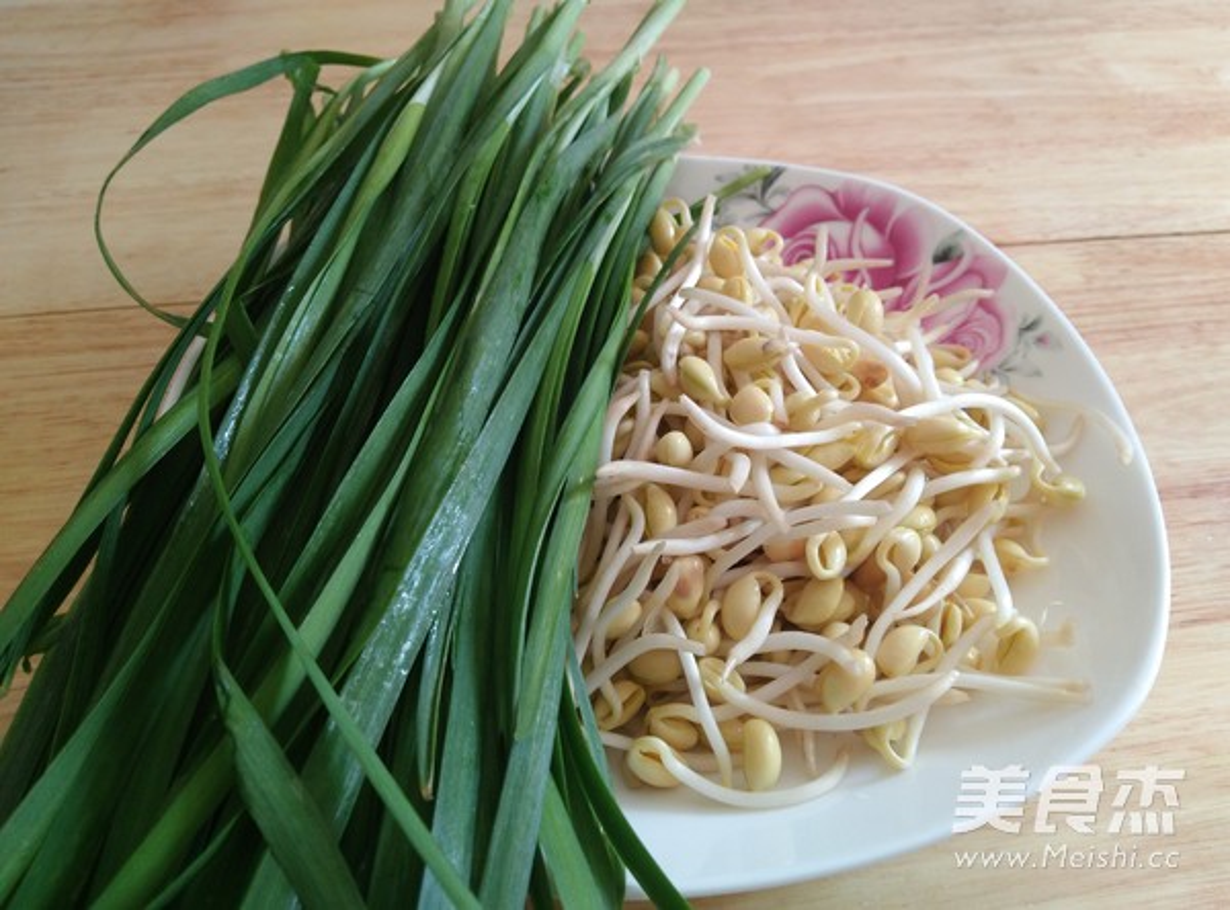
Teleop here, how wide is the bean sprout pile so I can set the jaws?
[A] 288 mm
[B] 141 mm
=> B
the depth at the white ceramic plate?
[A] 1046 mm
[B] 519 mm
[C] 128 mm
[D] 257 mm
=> B
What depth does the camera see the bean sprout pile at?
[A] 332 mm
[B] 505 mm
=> B
